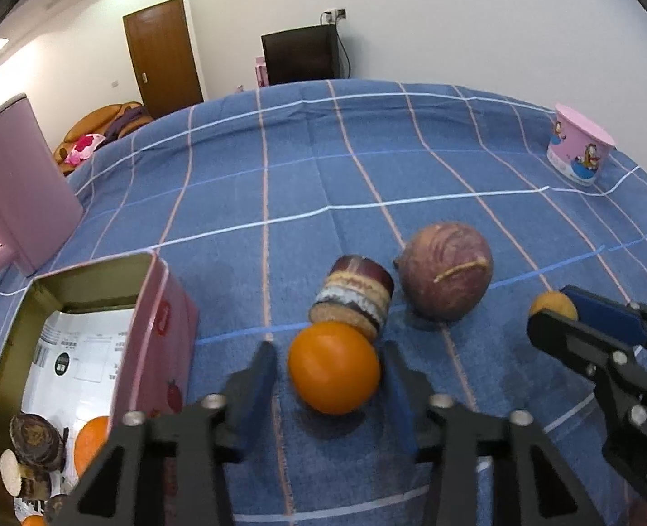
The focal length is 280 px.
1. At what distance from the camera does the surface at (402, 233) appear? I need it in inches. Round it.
7 inches
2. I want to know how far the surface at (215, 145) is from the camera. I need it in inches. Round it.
11 inches
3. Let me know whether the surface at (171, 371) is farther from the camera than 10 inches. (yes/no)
no
